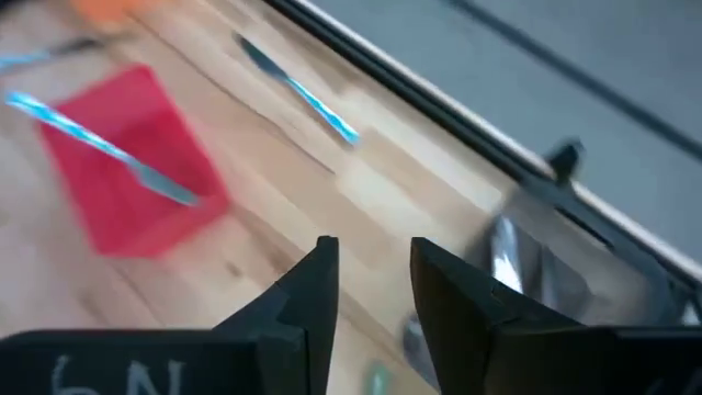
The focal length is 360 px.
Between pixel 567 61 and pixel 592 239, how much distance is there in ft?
4.655

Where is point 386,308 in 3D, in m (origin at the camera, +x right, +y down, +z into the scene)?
(0.037, 0.112, 0.351)

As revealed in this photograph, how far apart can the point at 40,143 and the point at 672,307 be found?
27.44 inches

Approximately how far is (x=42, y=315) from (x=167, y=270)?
0.127 meters

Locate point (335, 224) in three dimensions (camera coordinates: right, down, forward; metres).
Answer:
(-0.014, 0.032, 0.382)

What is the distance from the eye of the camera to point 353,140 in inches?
16.28

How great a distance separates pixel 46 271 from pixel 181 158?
0.178 meters

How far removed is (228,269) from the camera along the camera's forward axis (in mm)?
368

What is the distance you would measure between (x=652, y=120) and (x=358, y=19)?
1220 mm

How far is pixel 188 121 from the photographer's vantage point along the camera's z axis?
1.418ft

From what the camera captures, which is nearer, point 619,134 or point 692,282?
point 692,282

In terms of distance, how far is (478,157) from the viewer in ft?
1.333

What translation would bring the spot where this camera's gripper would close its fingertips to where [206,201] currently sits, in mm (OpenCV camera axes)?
(-144, -12, 225)

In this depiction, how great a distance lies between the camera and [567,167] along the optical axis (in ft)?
1.220

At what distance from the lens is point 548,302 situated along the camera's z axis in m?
0.335

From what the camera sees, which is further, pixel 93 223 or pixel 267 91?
pixel 267 91

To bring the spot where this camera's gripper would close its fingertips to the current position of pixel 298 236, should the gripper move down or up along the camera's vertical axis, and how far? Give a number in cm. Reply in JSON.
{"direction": "down", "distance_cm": 2.6}

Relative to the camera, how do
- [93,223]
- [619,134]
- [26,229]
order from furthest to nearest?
[619,134] → [26,229] → [93,223]

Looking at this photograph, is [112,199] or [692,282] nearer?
[692,282]

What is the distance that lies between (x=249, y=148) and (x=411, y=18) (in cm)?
137.5

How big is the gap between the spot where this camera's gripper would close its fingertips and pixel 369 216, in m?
0.276

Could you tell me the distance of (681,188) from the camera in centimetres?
123.7

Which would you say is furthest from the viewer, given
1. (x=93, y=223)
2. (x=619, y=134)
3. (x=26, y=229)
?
(x=619, y=134)

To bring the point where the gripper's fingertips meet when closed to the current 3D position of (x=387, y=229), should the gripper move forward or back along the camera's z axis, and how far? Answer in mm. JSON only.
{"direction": "forward", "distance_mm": 270}

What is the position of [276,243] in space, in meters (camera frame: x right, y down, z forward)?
(-0.076, 0.051, 0.377)

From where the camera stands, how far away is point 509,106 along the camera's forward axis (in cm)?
136.2

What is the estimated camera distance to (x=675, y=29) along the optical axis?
1.494 metres
